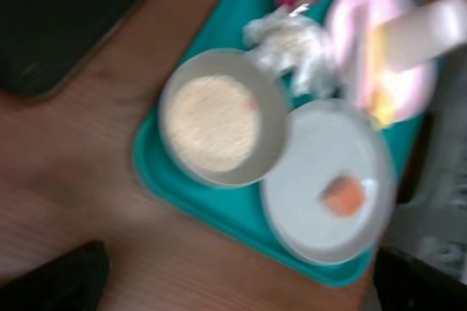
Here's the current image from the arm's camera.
The small grey bowl @ [274, 130] is the target; the vertical direction the orange food cube @ [343, 196] needs to travel in the image is up.
The gripper backs away from the orange food cube @ [343, 196] by moving to the left.
To line up with the gripper, the small grey bowl @ [274, 130] must be moved to the left in this image.
To bring the light grey plate @ [310, 155] to the horizontal middle of the image, push it to the left.
